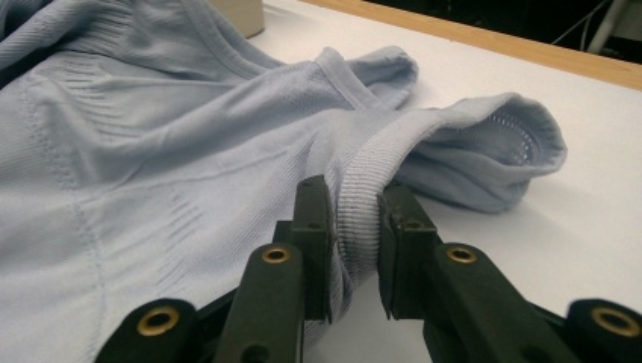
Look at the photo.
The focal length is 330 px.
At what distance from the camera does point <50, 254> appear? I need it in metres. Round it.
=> 0.17 m
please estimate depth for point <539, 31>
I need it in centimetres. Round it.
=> 141 cm
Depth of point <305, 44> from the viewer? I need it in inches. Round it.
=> 15 in
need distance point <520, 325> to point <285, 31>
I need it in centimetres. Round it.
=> 42 cm
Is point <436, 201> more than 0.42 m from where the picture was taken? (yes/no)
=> no
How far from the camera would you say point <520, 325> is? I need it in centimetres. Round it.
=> 5 cm
